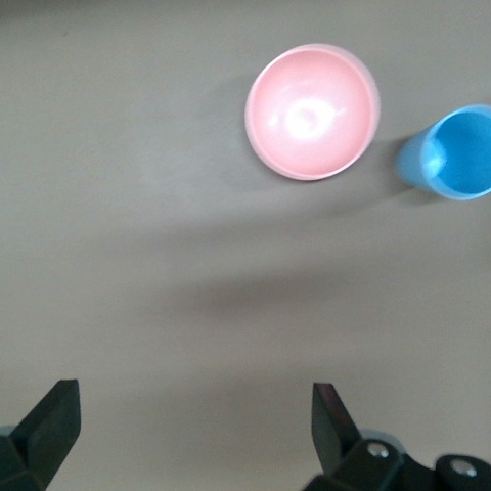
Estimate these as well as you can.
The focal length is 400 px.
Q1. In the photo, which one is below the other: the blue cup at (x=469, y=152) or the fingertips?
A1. the fingertips

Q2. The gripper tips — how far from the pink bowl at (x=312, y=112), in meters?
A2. 0.375 m

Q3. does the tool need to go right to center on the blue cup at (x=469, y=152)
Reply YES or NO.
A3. YES

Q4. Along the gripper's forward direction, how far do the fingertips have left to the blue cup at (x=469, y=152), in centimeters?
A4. 26.2 cm

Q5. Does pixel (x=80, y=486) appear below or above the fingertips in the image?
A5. below

